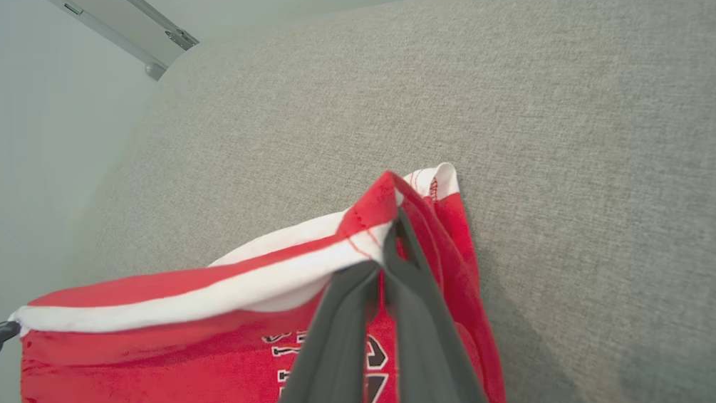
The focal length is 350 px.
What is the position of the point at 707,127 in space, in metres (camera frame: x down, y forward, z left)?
(-0.028, 0.125, -0.133)

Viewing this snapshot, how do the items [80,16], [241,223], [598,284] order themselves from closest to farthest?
1. [598,284]
2. [241,223]
3. [80,16]

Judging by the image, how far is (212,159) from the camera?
1.021ft

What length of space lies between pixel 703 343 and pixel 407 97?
0.564ft

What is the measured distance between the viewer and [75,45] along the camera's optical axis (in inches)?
33.11

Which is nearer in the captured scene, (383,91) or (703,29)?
(703,29)

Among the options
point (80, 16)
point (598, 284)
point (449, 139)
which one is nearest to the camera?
point (598, 284)

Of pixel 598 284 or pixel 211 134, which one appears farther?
pixel 211 134

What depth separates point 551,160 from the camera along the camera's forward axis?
152 millimetres

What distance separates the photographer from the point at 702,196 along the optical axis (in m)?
0.12

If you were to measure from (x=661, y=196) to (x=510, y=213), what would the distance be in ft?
0.18

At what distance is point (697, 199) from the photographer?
0.12 meters

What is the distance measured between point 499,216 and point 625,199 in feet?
0.16

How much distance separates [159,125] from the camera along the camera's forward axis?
41.2 cm

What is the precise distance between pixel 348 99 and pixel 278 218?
0.09m

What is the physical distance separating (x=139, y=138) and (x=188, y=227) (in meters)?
0.21

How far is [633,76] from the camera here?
0.480 ft

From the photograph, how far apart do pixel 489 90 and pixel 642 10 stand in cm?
7.8

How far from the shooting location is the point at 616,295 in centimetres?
12.3

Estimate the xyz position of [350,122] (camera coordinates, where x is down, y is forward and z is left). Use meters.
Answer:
(-0.052, 0.230, 0.005)

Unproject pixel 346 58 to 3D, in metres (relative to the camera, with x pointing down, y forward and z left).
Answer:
(-0.109, 0.262, 0.009)

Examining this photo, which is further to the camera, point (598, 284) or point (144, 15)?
point (144, 15)

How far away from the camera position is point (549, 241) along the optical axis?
0.463 ft
